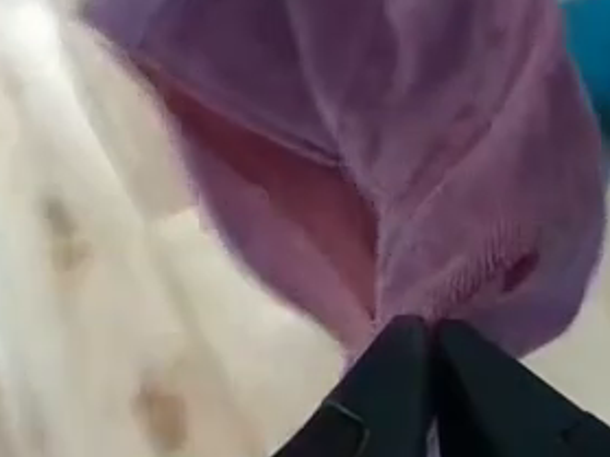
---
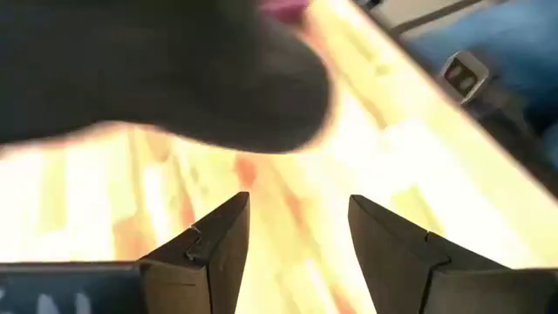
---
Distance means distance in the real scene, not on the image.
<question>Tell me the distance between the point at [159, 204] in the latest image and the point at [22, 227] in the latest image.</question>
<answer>Roughly 154 millimetres.</answer>
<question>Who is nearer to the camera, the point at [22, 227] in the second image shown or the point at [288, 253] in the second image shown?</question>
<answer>Going with the point at [288, 253] in the second image shown.</answer>
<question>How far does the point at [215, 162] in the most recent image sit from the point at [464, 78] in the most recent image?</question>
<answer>That's roughly 288 millimetres.</answer>
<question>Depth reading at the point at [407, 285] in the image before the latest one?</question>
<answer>I'd say 127 millimetres.</answer>
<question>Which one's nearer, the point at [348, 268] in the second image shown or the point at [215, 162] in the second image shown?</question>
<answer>The point at [348, 268] in the second image shown is nearer.</answer>
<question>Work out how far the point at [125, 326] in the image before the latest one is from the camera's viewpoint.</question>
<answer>Depth: 356 millimetres.</answer>
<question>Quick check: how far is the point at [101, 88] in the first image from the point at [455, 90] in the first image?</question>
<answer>343 millimetres or so.</answer>
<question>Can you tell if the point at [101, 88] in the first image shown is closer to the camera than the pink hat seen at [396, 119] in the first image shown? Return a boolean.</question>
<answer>false</answer>
